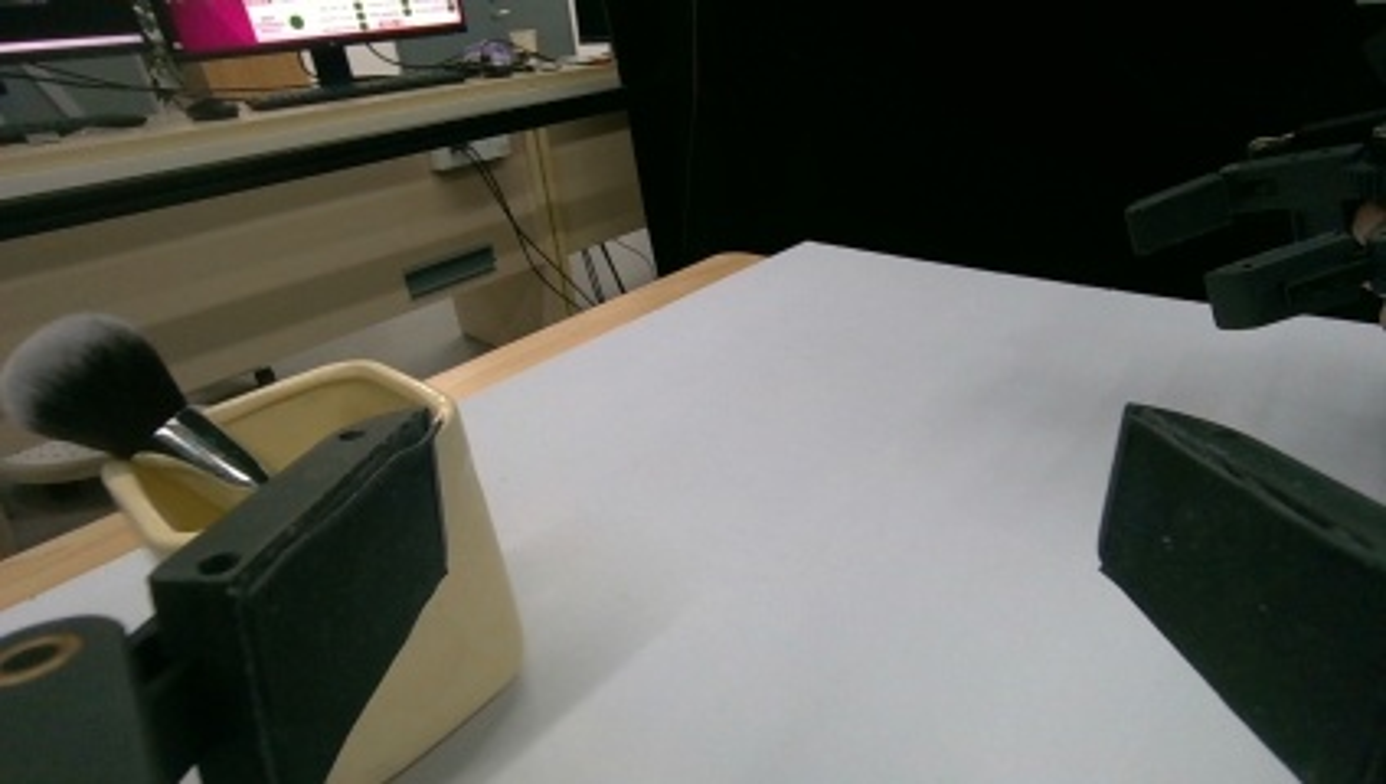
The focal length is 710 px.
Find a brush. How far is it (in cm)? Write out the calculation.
Location: (89, 387)
Opposite edges: (125, 454), (154, 351)
Size in pixels = sqrt((154 - 125)^2 + (454 - 351)^2) = 107 px
Physical size ≈ 3.0 cm
Distance from the camera = focal length * physical size / size in pixels = 710 * 3.0 / 107 = 19.9 cm
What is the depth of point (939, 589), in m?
0.28
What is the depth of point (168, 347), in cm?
122.5
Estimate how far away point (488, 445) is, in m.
0.41
